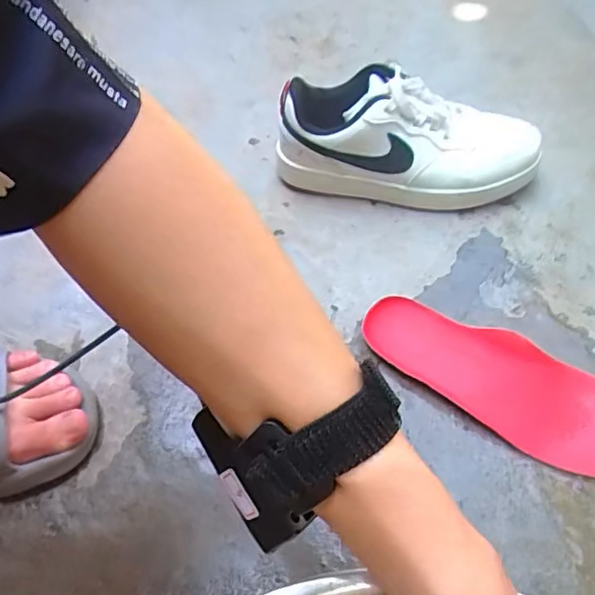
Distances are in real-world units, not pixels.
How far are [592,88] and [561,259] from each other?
0.265m

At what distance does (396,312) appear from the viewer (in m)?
0.493

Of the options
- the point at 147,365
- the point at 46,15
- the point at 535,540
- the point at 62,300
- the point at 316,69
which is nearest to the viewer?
the point at 46,15

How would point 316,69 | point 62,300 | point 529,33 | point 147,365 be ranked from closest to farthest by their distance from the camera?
point 147,365 → point 62,300 → point 529,33 → point 316,69

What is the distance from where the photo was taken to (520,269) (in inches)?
21.08

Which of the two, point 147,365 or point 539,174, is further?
point 539,174

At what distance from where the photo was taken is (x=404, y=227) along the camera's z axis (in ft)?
1.859

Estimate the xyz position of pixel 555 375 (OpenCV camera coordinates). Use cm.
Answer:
(20.7, 6.2, 44.9)

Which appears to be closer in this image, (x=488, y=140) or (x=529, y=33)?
(x=488, y=140)

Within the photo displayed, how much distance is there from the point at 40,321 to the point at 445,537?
1.492 ft

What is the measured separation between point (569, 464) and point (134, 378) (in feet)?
1.177

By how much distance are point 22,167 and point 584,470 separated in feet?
1.378

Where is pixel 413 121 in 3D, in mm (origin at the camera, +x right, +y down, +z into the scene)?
(111, -168, 536)

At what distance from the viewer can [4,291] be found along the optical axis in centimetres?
56.4

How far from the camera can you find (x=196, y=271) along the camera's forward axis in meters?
0.195

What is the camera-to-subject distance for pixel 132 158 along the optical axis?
18.8 cm

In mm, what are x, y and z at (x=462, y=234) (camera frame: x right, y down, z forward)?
(164, -63, 560)

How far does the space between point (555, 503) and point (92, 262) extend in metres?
0.367

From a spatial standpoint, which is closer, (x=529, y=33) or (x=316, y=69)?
(x=529, y=33)

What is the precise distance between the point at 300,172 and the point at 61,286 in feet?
0.882

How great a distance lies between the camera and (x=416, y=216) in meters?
0.577

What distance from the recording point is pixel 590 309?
19.83 inches

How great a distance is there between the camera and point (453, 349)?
0.465 m
